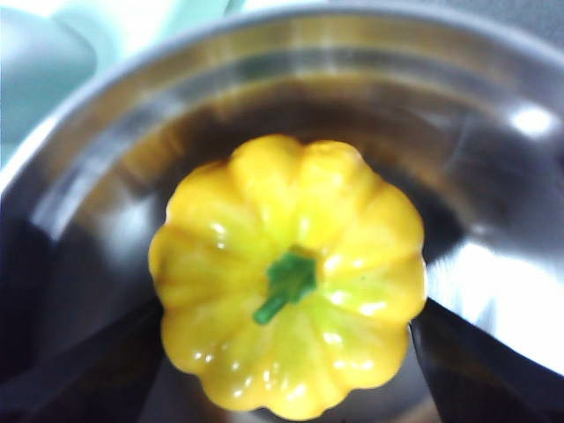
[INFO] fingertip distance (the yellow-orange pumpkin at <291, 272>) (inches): 1
